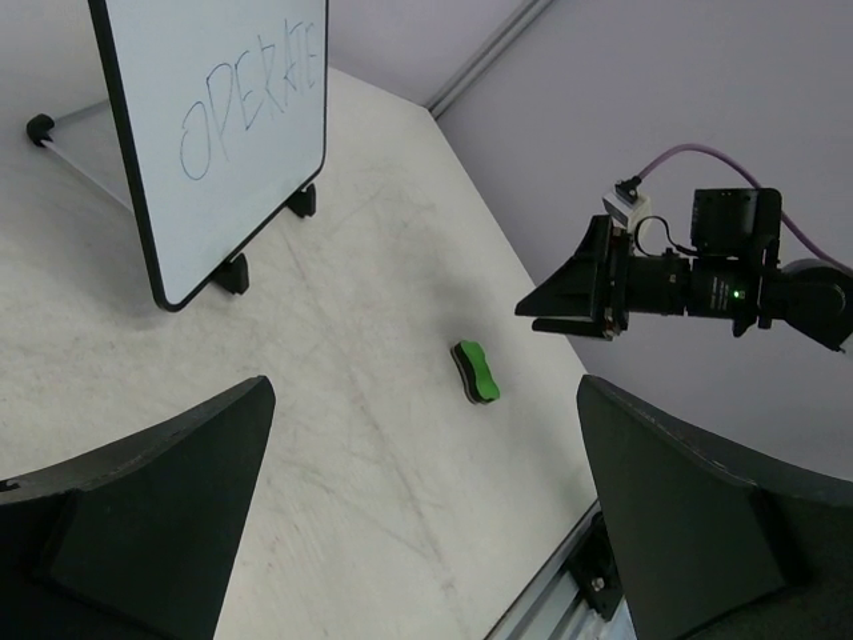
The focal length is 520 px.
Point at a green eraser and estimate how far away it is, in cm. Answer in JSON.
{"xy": [481, 387], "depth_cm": 56.2}
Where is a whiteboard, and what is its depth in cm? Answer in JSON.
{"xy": [217, 80], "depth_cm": 32.6}
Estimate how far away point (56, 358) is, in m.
0.292
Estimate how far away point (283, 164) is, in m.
0.456
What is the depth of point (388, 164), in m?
0.731
